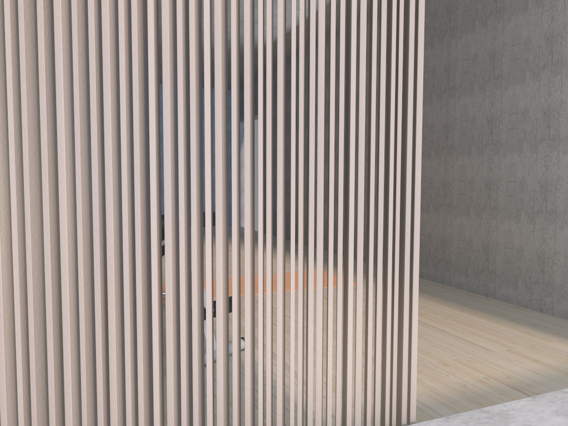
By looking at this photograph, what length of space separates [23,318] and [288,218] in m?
6.58

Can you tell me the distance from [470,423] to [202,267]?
2.81ft

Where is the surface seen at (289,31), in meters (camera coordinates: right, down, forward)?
(0.07, -2.26, 6.12)

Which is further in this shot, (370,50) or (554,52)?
(554,52)

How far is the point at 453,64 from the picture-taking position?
4186mm

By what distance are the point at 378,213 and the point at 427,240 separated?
11.3 feet

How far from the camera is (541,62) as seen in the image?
340 centimetres

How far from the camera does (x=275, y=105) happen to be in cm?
790

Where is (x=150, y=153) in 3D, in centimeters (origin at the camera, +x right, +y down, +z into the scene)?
(-28, -13, 105)

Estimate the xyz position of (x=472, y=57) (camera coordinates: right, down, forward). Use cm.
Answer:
(153, -126, 399)

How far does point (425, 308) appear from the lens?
3562mm

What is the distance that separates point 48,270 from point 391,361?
91 centimetres

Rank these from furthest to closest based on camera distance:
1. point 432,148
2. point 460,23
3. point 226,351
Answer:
point 432,148 → point 460,23 → point 226,351

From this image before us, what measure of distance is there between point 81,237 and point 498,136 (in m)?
3.50

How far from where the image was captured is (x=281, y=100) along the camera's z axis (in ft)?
3.80

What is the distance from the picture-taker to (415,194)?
1329 millimetres

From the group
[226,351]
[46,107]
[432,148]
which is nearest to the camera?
[46,107]

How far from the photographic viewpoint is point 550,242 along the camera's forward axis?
337cm

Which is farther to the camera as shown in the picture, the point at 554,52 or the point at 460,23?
the point at 460,23

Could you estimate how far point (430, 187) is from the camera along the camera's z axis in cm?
450

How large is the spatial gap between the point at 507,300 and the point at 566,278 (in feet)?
1.77

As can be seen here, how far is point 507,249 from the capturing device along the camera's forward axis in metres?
3.71

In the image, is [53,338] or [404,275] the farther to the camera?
[404,275]
